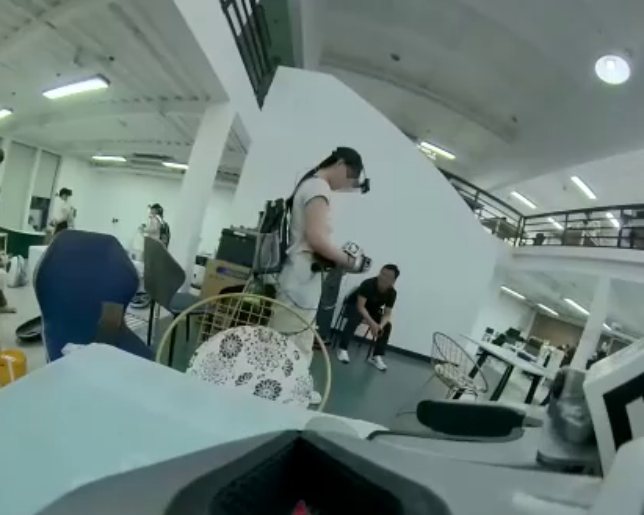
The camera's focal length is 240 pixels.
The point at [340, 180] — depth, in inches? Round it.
50in
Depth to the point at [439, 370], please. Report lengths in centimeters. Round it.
146cm
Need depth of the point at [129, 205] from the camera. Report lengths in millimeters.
4244mm
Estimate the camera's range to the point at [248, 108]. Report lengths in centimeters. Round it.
268cm
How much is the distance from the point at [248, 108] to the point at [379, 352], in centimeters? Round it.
325cm
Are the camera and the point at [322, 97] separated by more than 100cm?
yep
